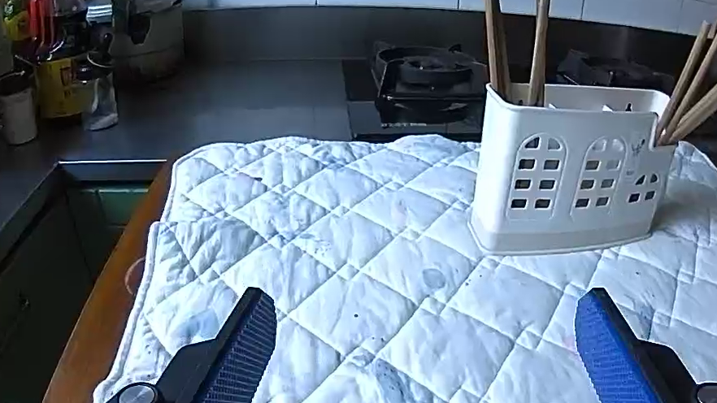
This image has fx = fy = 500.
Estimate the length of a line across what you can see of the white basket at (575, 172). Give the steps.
Real size ~ 15.7 cm
Edges: (572, 85), (572, 250)
Size in pixels = 250 - 85 = 165 px
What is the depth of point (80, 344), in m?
0.300
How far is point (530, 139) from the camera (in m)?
0.402
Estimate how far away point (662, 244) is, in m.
0.479
